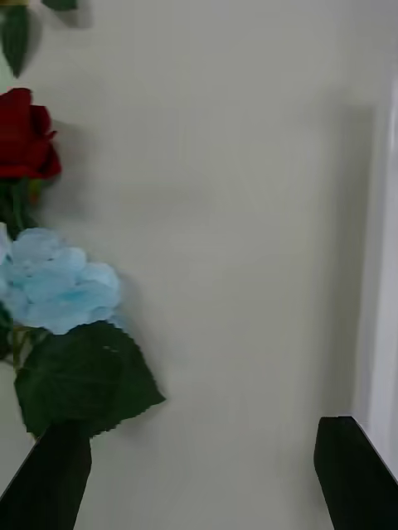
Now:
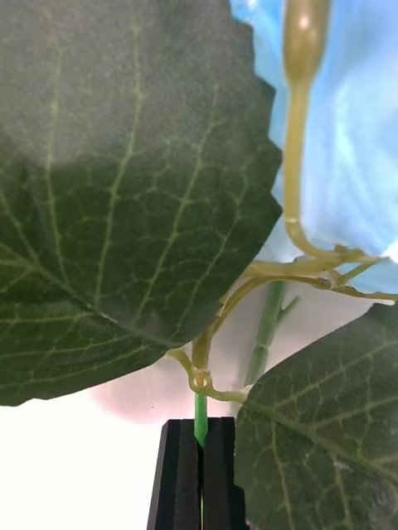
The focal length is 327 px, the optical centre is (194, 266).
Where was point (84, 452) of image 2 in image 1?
out of view
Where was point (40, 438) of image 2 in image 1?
out of view
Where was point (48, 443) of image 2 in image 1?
out of view
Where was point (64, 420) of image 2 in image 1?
out of view
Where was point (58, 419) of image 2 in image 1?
out of view
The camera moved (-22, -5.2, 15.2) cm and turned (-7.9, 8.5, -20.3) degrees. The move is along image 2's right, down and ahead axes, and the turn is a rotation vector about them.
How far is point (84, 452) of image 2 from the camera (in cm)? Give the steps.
Match in image 1: out of view, so can't triangulate
Depth by eye: about 13.4 cm
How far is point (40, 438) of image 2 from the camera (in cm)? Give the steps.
Match in image 1: out of view, so can't triangulate
Depth by eye: about 13.6 cm
